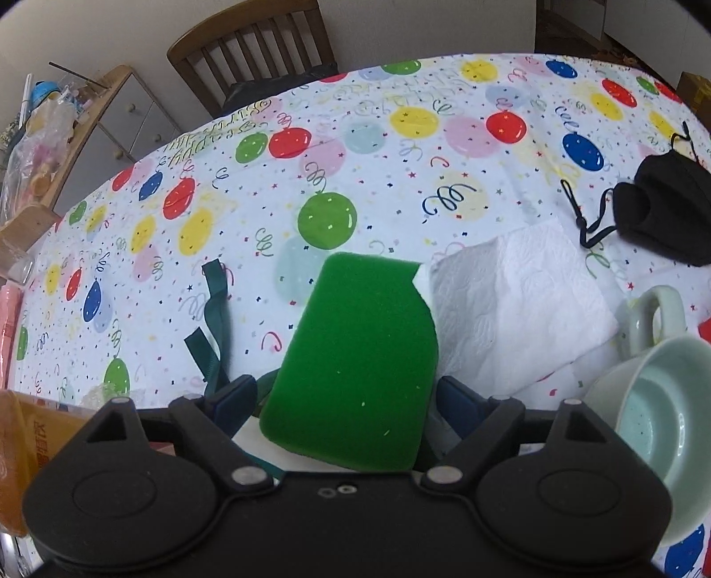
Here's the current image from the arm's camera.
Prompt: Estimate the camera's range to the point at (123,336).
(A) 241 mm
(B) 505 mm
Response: A

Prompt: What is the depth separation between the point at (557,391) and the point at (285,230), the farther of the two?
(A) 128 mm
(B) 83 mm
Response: B

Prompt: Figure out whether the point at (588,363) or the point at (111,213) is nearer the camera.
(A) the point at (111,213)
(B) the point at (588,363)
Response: B

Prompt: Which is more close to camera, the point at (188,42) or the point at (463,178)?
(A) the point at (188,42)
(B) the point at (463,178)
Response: B

